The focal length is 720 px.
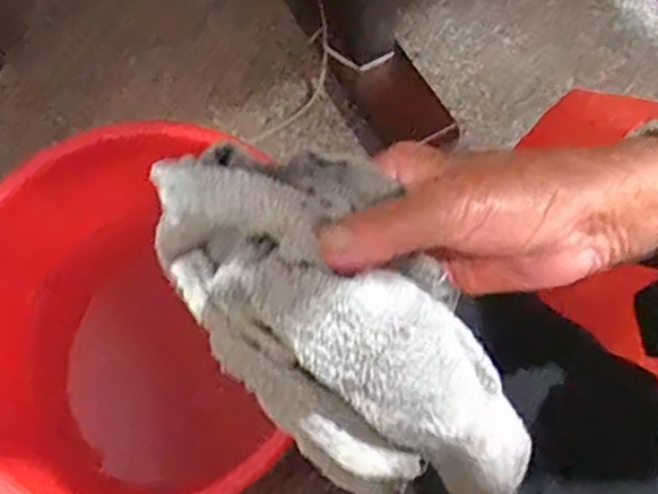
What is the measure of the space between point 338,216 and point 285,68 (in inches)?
27.07

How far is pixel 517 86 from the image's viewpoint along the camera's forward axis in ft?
2.993

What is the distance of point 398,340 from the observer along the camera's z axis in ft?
0.796

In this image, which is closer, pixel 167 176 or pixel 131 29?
pixel 167 176

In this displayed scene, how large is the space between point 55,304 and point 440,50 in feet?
1.818

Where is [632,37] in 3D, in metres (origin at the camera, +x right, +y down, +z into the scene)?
(0.403, -0.277, 0.917)

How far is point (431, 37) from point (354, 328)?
2.434 feet

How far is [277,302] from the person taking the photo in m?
0.241

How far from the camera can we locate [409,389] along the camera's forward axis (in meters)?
0.250

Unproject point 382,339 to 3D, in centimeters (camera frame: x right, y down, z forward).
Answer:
(1.8, 3.0, 24.1)

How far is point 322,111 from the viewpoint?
881 mm

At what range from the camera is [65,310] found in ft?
2.093

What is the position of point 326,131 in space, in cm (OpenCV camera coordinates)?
(-0.2, -14.4, 88.4)

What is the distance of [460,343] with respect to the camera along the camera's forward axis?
27.4cm

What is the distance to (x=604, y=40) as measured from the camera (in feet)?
3.013

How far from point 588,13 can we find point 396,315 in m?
0.832

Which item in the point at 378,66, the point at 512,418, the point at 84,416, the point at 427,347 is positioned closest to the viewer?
the point at 427,347

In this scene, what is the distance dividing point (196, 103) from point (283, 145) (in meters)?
0.144

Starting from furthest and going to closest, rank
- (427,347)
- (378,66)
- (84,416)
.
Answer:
(378,66)
(84,416)
(427,347)

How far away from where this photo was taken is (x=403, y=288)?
9.96 inches

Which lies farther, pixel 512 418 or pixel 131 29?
pixel 131 29

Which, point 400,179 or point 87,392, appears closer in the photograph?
point 400,179

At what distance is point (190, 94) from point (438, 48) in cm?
32.7
